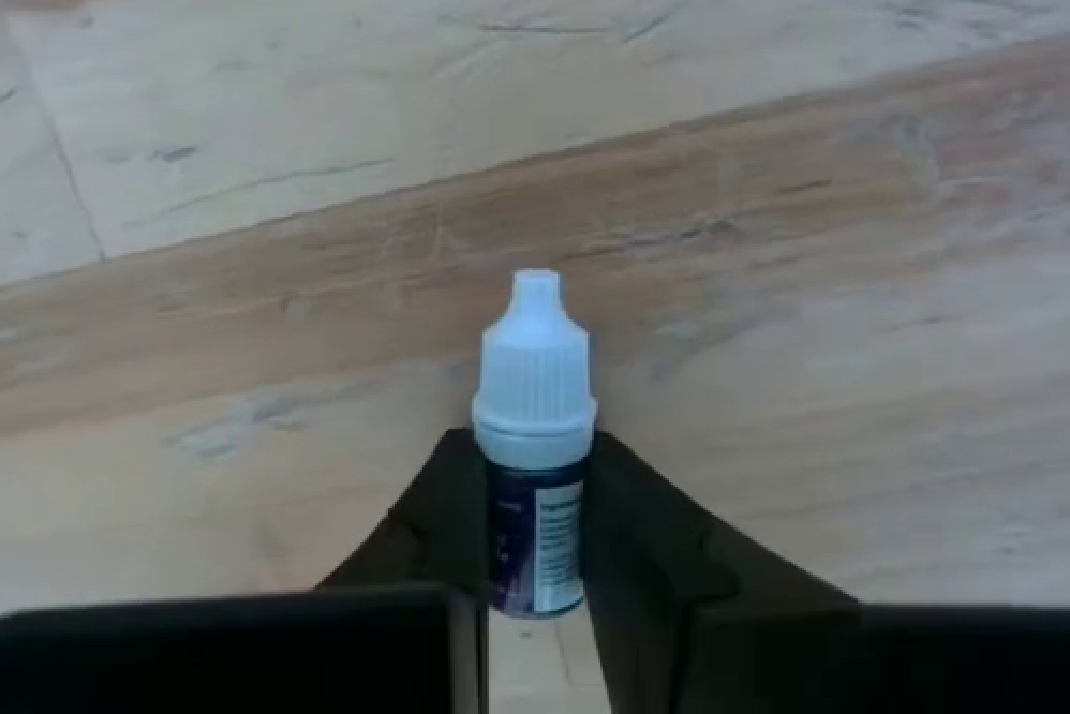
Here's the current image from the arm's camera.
Question: How wide should I open the fingers to get around the small white-capped bottle? Roughly is fine.
Answer: It's about 15mm across.

Question: From end to end, how long is the small white-capped bottle? Roughly is fine.
Answer: That's around 47mm.

Question: How far is the small white-capped bottle from me, looking through this camera? Roughly is fine.
Answer: I'd say 91mm.

